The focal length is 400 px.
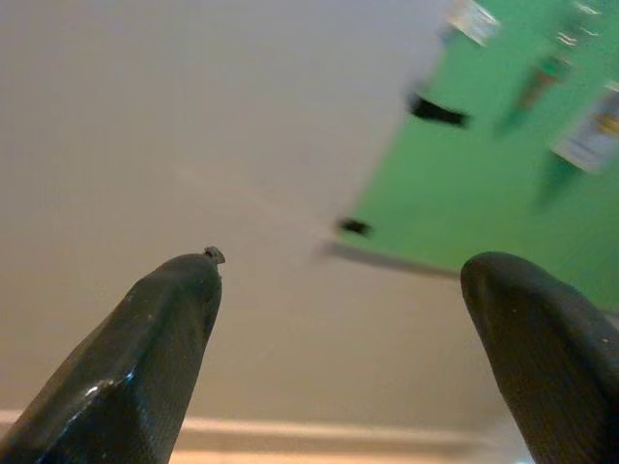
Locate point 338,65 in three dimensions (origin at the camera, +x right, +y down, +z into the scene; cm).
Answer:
(2.5, -15.8, 37.4)

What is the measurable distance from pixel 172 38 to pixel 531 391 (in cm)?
36.6

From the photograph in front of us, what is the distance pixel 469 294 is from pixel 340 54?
32.6 centimetres

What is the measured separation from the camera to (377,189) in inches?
18.86

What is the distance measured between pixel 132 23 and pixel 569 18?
1.294 ft

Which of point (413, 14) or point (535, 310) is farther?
point (413, 14)

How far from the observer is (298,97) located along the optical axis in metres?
0.390

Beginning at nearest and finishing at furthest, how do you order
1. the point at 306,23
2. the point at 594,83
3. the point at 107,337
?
the point at 107,337 < the point at 306,23 < the point at 594,83

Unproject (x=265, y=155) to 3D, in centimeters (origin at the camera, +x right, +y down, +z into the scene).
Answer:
(-5.1, -8.3, 42.9)

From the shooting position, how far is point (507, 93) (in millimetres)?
413

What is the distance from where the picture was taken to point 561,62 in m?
0.398

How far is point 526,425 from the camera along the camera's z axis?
7.6 cm

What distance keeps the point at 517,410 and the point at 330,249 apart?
0.457m

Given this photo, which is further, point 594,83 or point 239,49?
point 594,83

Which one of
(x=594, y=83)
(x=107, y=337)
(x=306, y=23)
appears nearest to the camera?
(x=107, y=337)

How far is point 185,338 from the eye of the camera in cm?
7.5

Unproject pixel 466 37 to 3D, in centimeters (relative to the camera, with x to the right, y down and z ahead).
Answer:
(14.5, -18.3, 37.0)

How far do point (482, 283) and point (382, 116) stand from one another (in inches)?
13.84

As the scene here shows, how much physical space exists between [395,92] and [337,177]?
0.113 meters

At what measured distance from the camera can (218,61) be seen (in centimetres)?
35.6

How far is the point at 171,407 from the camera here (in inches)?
2.79

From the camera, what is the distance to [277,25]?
1.128 feet

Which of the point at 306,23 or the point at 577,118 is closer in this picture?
the point at 306,23
